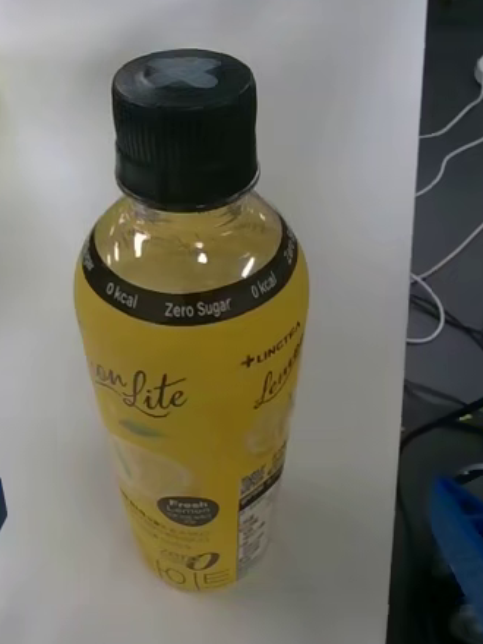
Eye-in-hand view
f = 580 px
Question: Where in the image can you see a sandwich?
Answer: This image doesn't seem to have a sandwich in it.

Question: Measure how far the cap at (183, 125) and the surface at (126, 259) are from each other.
Answer: ~35 mm

